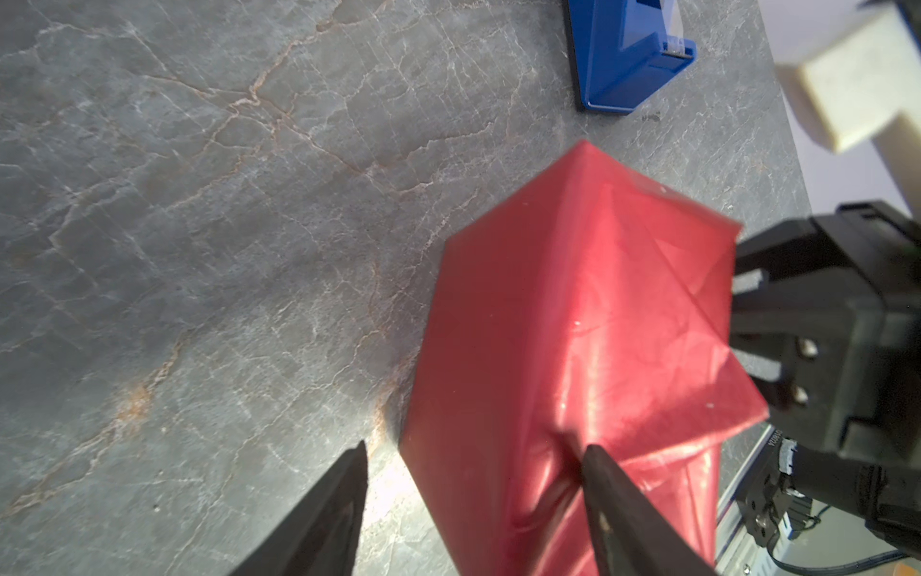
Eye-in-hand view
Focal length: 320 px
how far should the hand go to the side and up or down to be in front of the blue tape dispenser at (x=627, y=55)
Answer in cm. About 11.7 centimetres right and 11.9 centimetres up.
What's the straight-line gap from fingertip to the paper at (x=572, y=325) in cm? 5.1 centimetres.
Give me the range from the camera to the blue tape dispenser at (x=627, y=55). Answer in cm. The blue tape dispenser at (x=627, y=55) sits about 22.8 centimetres away.
